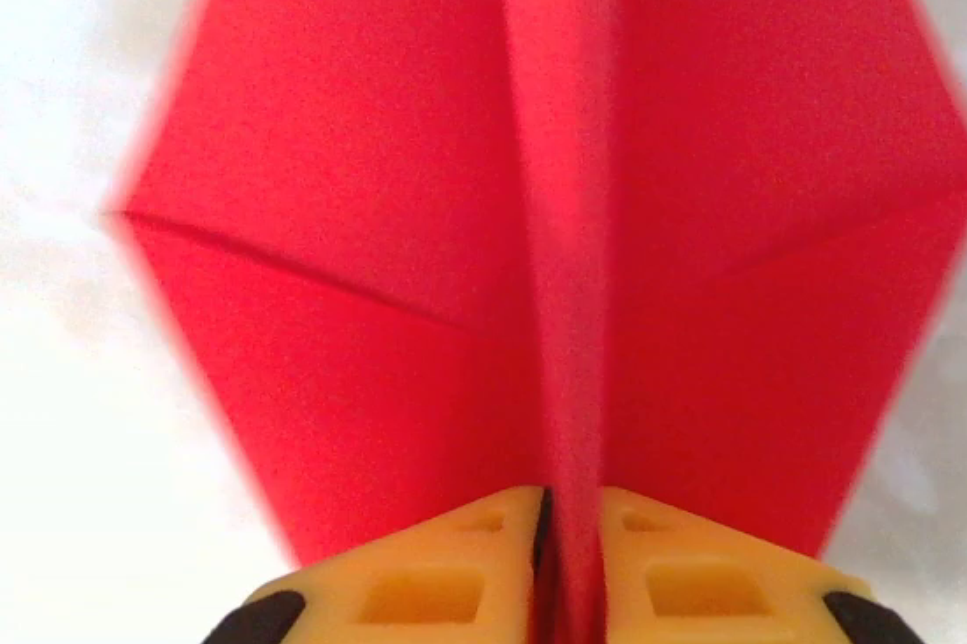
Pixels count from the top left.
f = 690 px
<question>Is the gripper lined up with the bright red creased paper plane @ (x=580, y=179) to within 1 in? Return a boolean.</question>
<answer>False</answer>
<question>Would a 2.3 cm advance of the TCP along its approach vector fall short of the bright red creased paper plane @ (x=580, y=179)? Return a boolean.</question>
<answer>False</answer>
